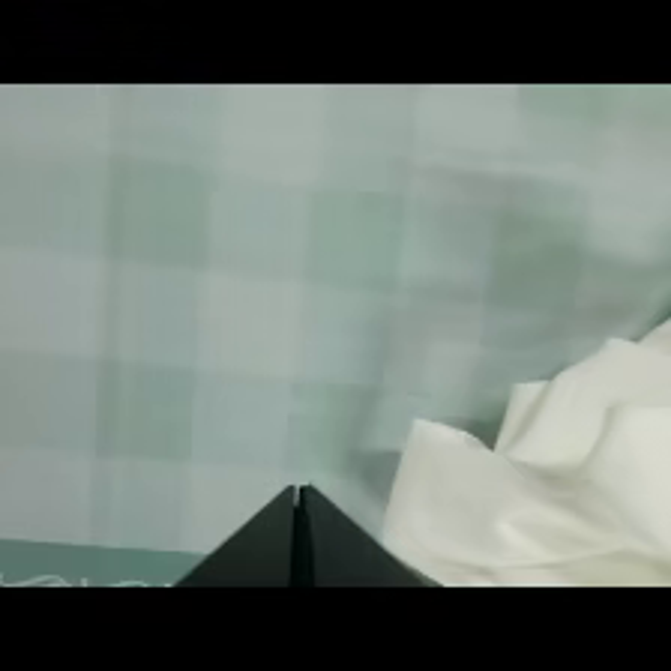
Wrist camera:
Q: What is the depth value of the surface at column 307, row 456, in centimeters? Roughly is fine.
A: Approximately 30 centimeters.
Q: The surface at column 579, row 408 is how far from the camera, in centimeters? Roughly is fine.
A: About 30 centimeters from the camera.
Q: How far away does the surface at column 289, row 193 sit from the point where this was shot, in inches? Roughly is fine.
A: It's 11 inches away.
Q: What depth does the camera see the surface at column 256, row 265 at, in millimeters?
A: 281 millimeters or so.
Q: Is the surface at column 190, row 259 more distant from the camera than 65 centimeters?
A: no
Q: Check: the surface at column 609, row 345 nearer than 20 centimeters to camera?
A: no
